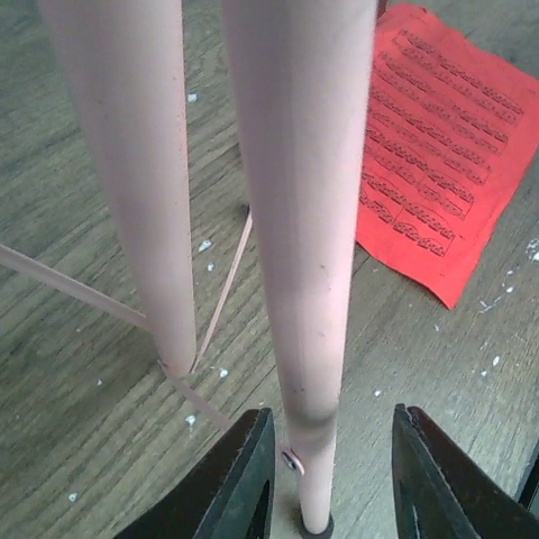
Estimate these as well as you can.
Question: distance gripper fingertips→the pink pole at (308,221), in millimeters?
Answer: 60 mm

